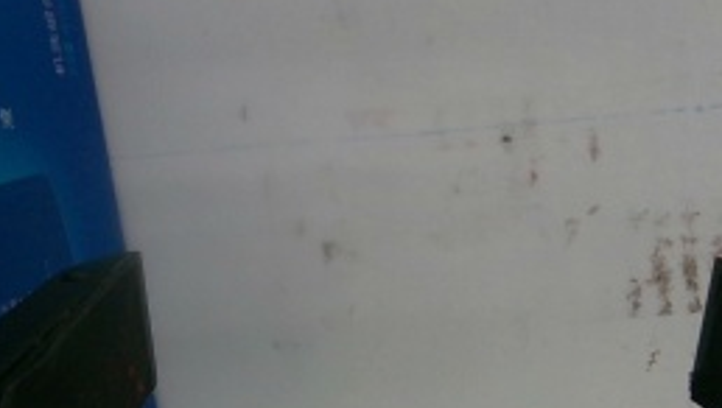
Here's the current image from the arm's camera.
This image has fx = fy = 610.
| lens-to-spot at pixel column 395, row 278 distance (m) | 0.230 |
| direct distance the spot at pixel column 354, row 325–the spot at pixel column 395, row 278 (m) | 0.025 |
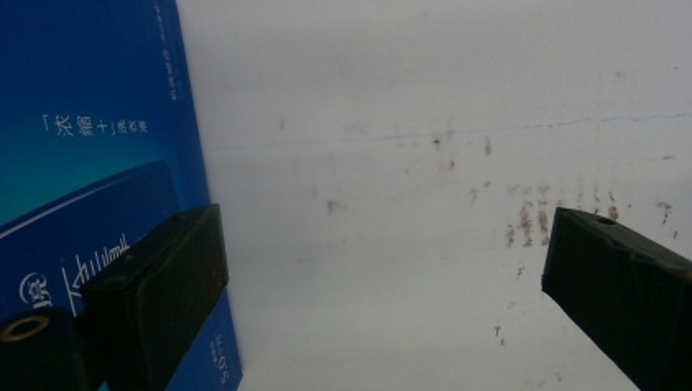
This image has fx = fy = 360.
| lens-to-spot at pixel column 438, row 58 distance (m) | 0.209 |
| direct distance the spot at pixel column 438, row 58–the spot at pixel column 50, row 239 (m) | 0.200 |
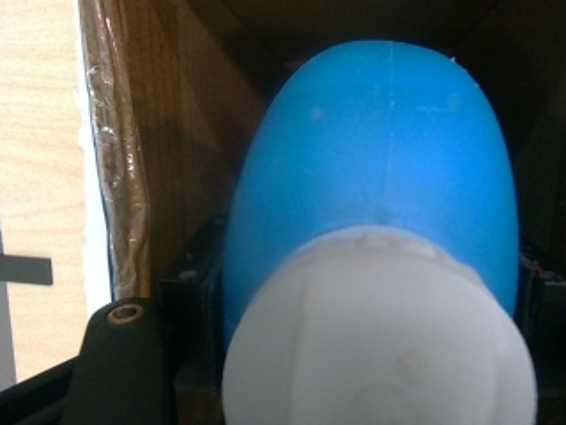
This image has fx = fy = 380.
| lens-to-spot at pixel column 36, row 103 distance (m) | 0.271 |
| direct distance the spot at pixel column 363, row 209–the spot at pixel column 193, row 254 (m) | 0.036 |
